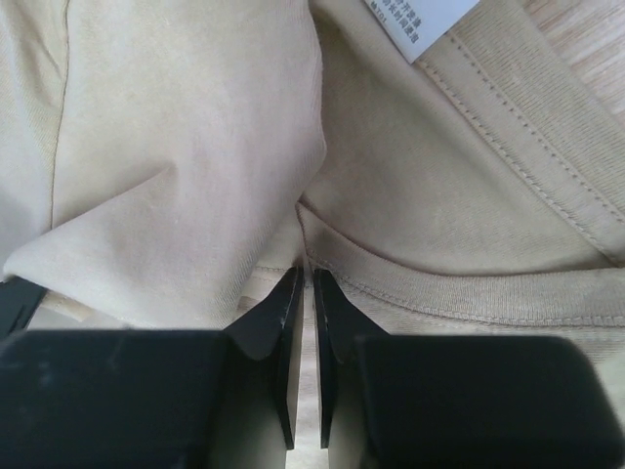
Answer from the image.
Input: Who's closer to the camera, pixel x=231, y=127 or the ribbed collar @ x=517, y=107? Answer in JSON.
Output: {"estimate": "ribbed collar @ x=517, y=107"}
